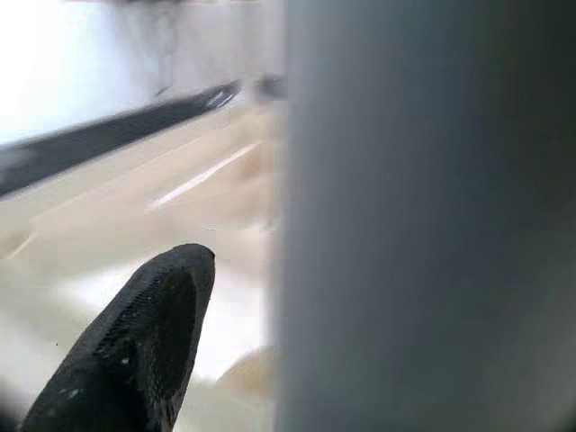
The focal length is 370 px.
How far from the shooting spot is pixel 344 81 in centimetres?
6.3

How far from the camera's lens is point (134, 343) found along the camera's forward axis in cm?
6.3

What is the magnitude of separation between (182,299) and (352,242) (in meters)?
0.050

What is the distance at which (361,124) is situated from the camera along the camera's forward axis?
0.055 m

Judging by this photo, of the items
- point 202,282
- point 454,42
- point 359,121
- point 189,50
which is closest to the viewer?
point 454,42

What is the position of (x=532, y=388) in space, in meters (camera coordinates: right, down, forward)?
(0.031, 0.022, 0.046)

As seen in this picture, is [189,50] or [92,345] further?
[189,50]

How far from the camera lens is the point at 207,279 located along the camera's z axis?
9.1 cm

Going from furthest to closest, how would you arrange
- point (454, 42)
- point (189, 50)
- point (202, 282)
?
point (189, 50), point (202, 282), point (454, 42)

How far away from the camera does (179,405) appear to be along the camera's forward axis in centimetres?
7.0

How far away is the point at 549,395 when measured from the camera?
4.5 cm

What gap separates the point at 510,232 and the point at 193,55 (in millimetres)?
818

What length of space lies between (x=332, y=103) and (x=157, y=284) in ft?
0.164

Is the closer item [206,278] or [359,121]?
[359,121]

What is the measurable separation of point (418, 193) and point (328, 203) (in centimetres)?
2.7

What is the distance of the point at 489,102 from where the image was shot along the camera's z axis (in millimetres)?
33

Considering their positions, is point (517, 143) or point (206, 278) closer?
point (517, 143)

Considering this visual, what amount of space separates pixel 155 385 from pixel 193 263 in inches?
1.16

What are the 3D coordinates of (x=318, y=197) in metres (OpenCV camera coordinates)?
(0.006, -0.003, 0.068)

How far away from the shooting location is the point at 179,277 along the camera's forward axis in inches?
3.14

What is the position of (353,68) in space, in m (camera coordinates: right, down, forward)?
(0.010, -0.022, 0.057)

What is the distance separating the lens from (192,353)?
0.258ft
